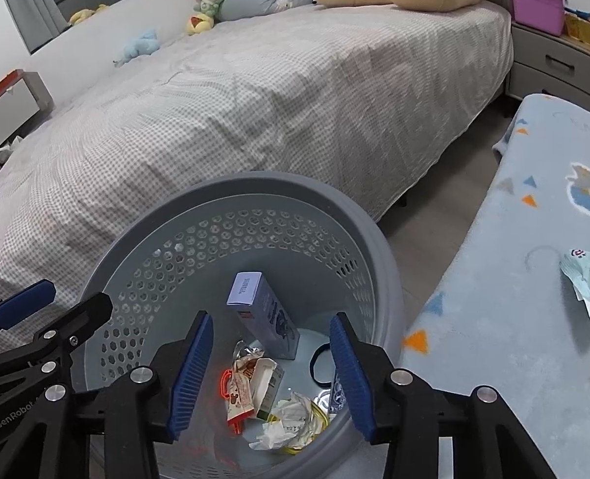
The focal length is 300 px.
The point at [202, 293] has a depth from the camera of three hundred thirty-seven millimetres.
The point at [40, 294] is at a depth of one hundred fifty-five millimetres.
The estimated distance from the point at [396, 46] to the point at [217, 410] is six hundred seventy-seven millimetres.
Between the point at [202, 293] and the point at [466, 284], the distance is two hundred seventy-seven millimetres.
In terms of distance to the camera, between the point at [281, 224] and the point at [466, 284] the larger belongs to the point at [281, 224].
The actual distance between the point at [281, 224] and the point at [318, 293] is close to ninety-three millimetres.
